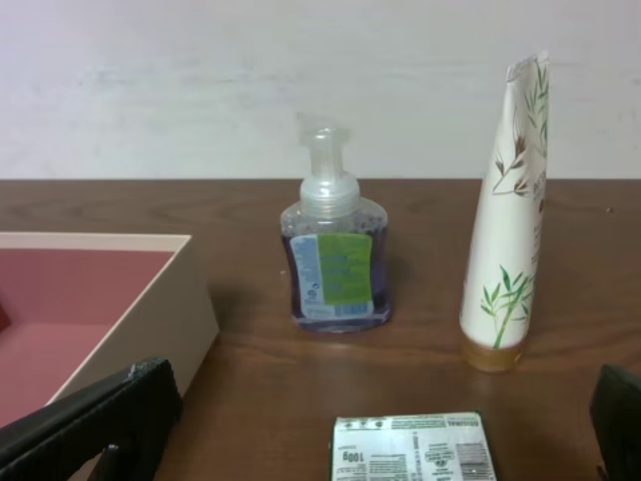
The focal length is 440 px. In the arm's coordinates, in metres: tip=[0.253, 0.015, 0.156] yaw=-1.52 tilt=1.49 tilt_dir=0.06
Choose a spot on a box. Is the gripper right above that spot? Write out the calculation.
Box: at (80, 302)
Going straight down, the gripper lands: below the picture
Gap right in the picture ≈ -0.256 m
Gap up in the picture ≈ 0.215 m
Picture right, in the arm's axes = (cos(yaw), sin(yaw)) = (cos(-1.52), sin(-1.52)) = (0.051, -0.999)
Picture up, in the arm's axes = (-sin(yaw), cos(yaw)) = (0.999, 0.051)
Move = gap right × picture right + gap up × picture up = -0.256 × (0.051, -0.999) + 0.215 × (0.999, 0.051) = (0.202, 0.267) m
New position = tip + move = (0.253, 0.015) + (0.202, 0.267) = (0.455, 0.282) m
Length of the move = √(0.202² + 0.267²) = 0.335 m
Lined up (within 0.02 m)? 0.335 ≥ 0.02, so no
